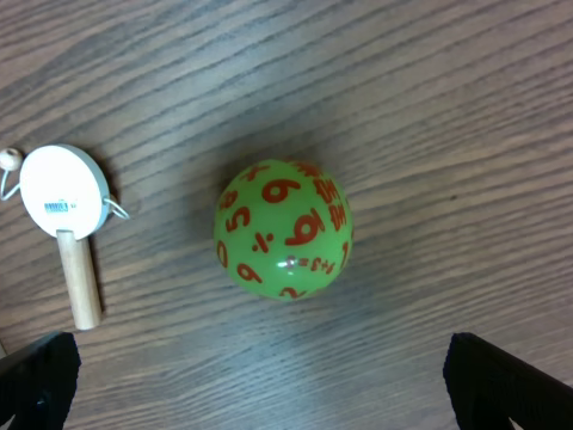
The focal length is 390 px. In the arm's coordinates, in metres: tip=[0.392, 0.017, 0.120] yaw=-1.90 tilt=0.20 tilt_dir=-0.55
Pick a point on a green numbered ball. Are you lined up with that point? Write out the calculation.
Green numbered ball: at (284, 215)
Spot straight below the gripper: (249, 262)
Error right in the picture ≈ 0.014 m
Error up in the picture ≈ 0.020 m
Picture right, in the arm's axes = (cos(yaw), sin(yaw)) = (cos(-1.90), sin(-1.90)) = (-0.323, -0.946)
Picture up, in the arm's axes = (-sin(yaw), cos(yaw)) = (0.946, -0.323)
Move = error right × picture right + error up × picture up = 0.014 × (-0.323, -0.946) + 0.020 × (0.946, -0.323) = (0.014, -0.020) m
Goal = tip + move = (0.392, 0.017) + (0.014, -0.020) = (0.406, -0.003) m
Length of the move = √(0.014² + (-0.020)²) = 0.024 m
Lined up (within 0.02 m)? 0.024 ≥ 0.02, so no
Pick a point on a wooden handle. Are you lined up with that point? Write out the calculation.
Wooden handle: at (74, 249)
Spot straight below the gripper: (249, 262)
Error right in the picture ≈ -0.093 m
Error up in the picture ≈ -0.010 m (measured parallel to the ground, though from here the point appears above the landing spot)
Picture right, in the arm's axes = (cos(yaw), sin(yaw)) = (cos(-1.90), sin(-1.90)) = (-0.323, -0.946)
Picture up, in the arm's axes = (-sin(yaw), cos(yaw)) = (0.946, -0.323)
Move = error right × picture right + error up × picture up = -0.093 × (-0.323, -0.946) + (-0.010) × (0.946, -0.323) = (0.021, 0.091) m
Goal = tip + move = (0.392, 0.017) + (0.021, 0.091) = (0.413, 0.108) m
Length of the move = √(0.021² + 0.091²) = 0.093 m
Lined up (within 0.02 m)? 0.093 ≥ 0.02, so no
